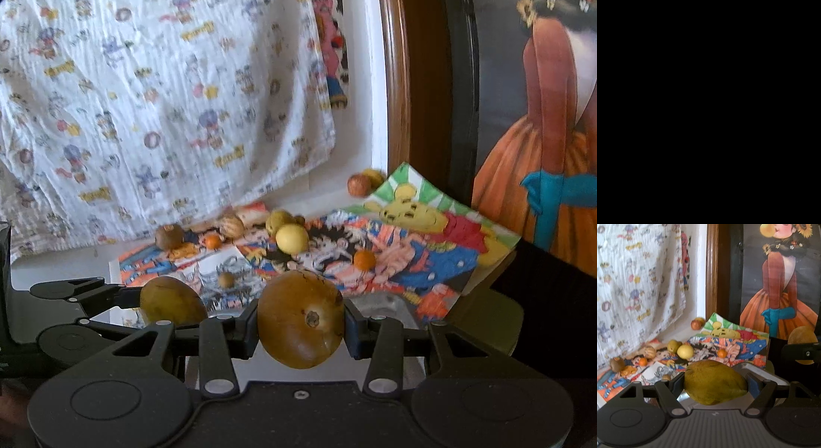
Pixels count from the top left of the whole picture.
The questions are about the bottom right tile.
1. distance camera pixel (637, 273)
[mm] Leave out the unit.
389
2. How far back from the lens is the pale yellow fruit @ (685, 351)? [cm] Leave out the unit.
46.5
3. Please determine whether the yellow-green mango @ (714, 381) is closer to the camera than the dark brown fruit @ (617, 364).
Yep
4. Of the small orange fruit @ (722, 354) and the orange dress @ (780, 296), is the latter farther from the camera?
Yep
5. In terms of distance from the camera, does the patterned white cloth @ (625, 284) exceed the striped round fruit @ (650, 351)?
Nope
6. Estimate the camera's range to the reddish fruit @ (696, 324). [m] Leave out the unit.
0.748
